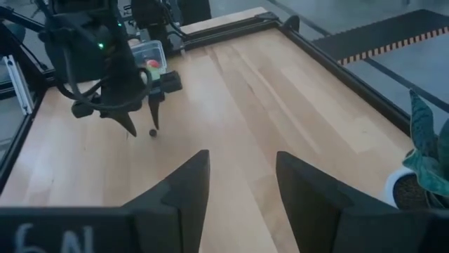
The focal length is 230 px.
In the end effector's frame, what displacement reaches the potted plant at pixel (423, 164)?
right by 0.113 m, down by 0.016 m, forward by 0.027 m
